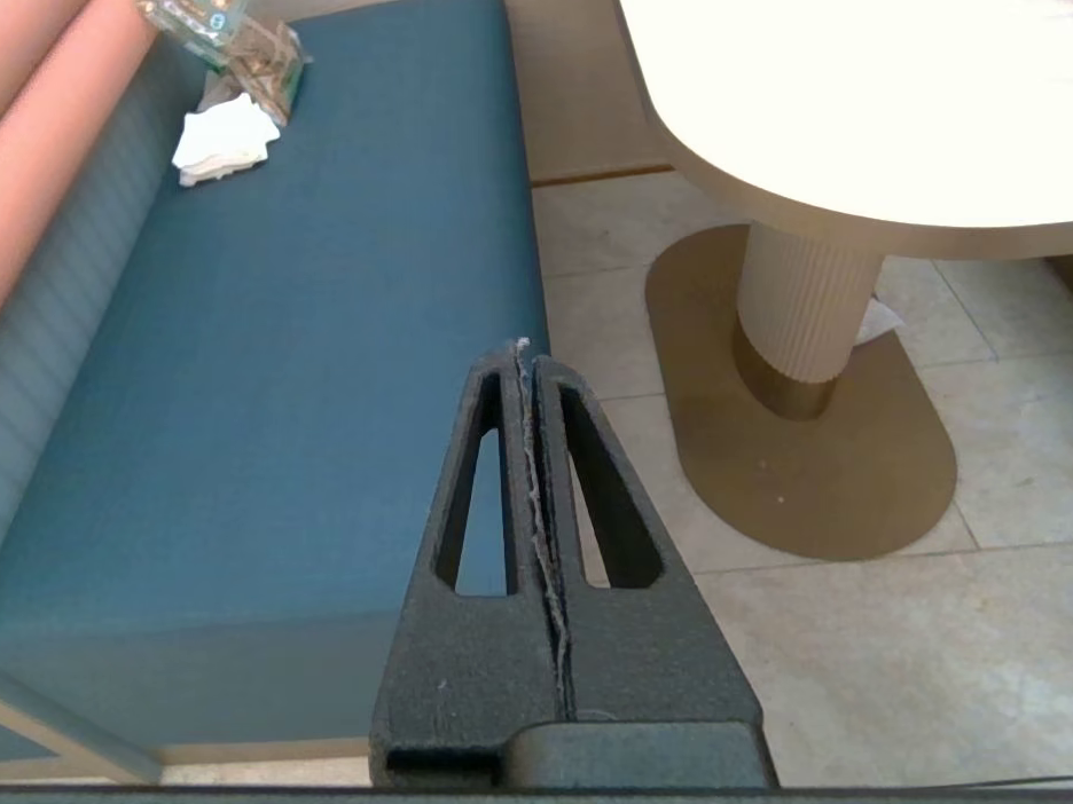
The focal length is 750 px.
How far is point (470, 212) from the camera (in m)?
0.907
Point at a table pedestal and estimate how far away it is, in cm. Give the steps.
Location: (809, 433)
Endpoints: (675, 436), (904, 352)
Apparent size = sqrt((904 - 675)^2 + (436 - 352)^2) = 244 px
Physical size: about 41.3 cm
Depth = focal length * physical size / apparent size = 750 * 41.3 / 244 = 126.9 cm
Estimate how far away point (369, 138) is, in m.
1.063
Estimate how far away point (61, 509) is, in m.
0.706
